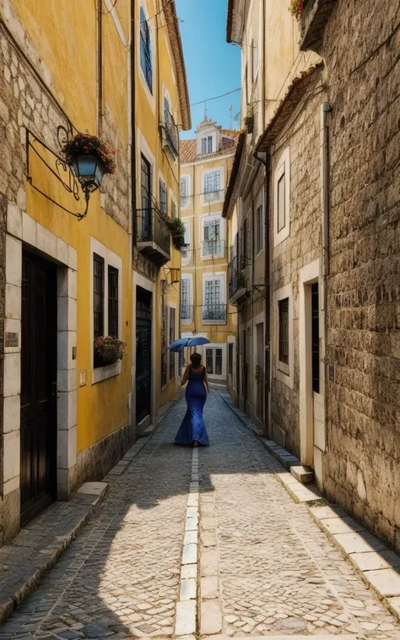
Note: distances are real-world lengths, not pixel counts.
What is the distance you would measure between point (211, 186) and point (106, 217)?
2472 centimetres

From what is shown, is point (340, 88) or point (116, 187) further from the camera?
point (116, 187)

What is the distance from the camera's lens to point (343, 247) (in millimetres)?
5438

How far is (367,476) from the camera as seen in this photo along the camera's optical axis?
15.1ft

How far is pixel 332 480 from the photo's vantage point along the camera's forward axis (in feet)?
18.6

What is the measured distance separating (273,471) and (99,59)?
6238mm

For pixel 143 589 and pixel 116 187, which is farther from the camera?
pixel 116 187

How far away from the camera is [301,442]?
281 inches

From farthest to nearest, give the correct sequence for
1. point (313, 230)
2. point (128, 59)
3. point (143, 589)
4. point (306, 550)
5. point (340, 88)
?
1. point (128, 59)
2. point (313, 230)
3. point (340, 88)
4. point (306, 550)
5. point (143, 589)

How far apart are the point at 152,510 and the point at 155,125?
416 inches

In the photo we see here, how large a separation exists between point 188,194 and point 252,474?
27023mm

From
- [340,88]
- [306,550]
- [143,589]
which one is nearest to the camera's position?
[143,589]

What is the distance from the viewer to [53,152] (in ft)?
17.8

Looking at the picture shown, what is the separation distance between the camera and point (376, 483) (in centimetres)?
437

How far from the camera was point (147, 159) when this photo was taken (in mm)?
12172

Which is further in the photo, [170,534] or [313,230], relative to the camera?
[313,230]

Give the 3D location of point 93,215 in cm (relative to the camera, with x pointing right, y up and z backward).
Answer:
(-142, 139, -723)

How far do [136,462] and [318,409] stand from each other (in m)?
3.27

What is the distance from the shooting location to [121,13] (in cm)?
965

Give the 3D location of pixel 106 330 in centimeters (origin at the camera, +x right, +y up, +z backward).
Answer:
(-137, -16, -800)

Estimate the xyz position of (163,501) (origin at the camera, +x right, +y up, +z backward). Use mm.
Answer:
(-410, -2020, -6066)

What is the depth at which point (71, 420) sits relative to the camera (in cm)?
600

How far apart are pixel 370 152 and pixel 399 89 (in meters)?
0.70
